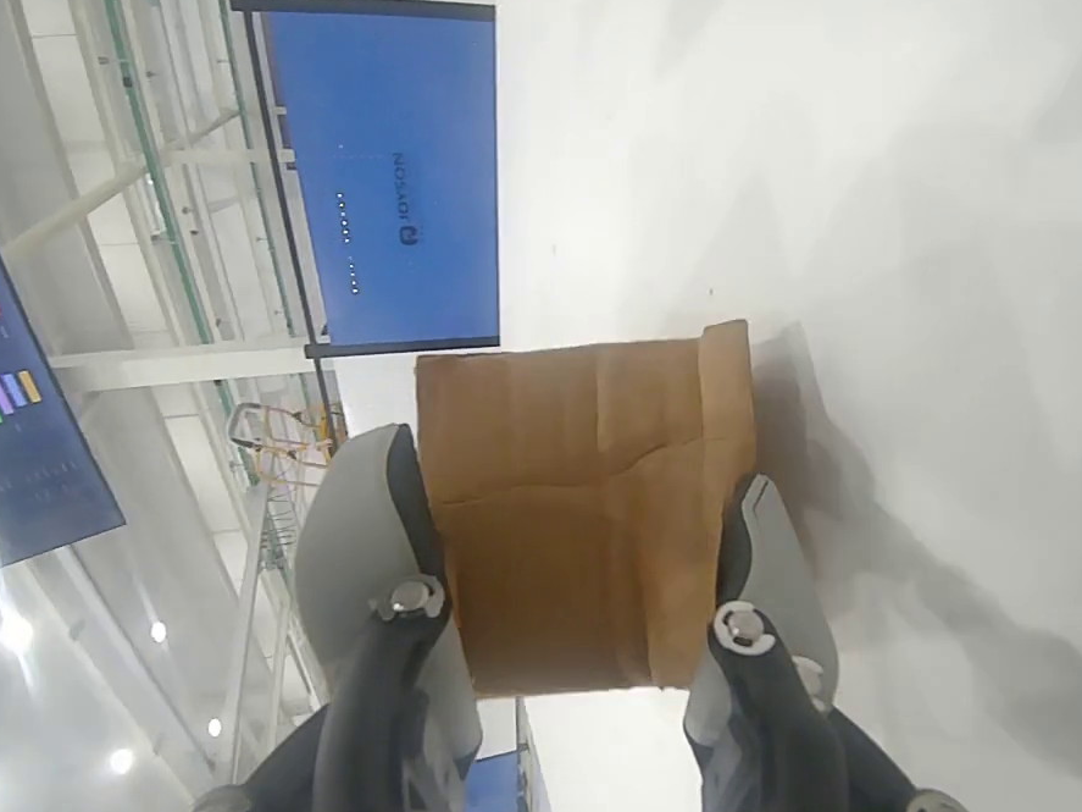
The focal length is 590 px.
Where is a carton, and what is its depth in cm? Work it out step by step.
Pixel: (573, 482)
Edges: (578, 347), (616, 688)
Size in pixels = sqrt((616 - 578)^2 + (688 - 347)^2) = 343 px
True size: about 8.1 cm
Depth = focal length * true size / size in pixels = 590 * 8.1 / 343 = 13.9 cm
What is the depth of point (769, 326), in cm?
15.6
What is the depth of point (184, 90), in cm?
431.1
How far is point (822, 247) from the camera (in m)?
0.132
